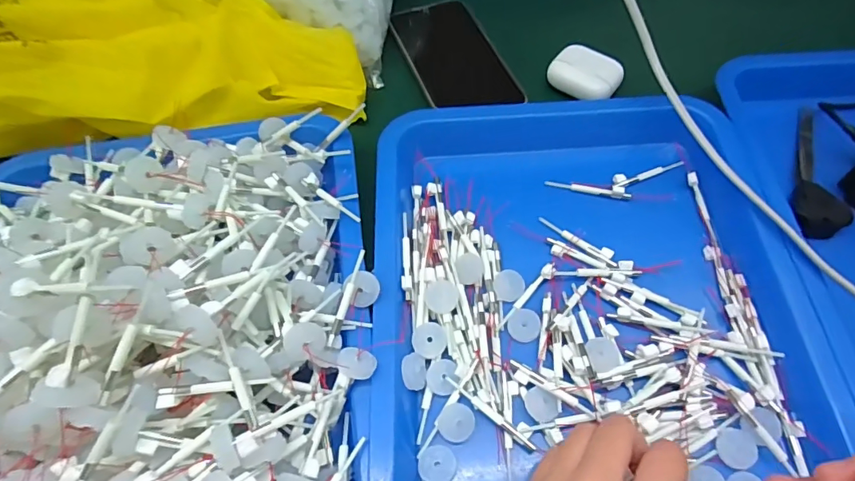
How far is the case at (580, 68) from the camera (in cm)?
41.3
